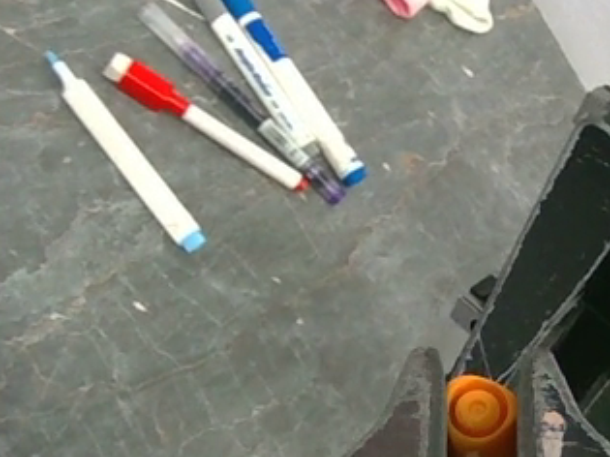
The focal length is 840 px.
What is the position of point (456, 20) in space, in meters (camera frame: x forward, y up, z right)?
(0.629, 0.157, 0.115)

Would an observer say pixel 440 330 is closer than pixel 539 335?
No

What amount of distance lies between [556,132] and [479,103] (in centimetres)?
8.3

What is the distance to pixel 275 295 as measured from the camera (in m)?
0.429

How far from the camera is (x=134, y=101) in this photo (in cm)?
44.1

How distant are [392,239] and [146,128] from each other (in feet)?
0.479

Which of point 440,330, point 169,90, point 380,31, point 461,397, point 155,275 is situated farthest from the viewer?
point 380,31

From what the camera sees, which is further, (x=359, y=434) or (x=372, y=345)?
(x=372, y=345)

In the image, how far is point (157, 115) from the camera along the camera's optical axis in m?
0.445

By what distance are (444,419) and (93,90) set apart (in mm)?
358

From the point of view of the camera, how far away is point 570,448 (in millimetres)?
92

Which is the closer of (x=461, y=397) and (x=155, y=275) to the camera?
(x=461, y=397)

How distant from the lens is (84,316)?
37.5 cm

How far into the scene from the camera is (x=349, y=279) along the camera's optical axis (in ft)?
1.504

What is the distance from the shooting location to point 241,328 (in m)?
0.409

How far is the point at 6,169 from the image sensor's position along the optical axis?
1.281 feet

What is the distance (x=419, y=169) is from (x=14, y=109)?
0.234 m

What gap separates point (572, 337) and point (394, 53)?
40.7cm

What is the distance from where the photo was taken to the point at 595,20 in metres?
0.717

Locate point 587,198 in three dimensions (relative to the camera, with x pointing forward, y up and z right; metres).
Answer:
(0.169, 0.007, 0.059)

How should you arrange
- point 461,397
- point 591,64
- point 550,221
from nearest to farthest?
point 461,397 → point 550,221 → point 591,64

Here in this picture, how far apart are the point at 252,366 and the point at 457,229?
184 mm

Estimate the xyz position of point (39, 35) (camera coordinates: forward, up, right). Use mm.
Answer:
(433, 90, -119)
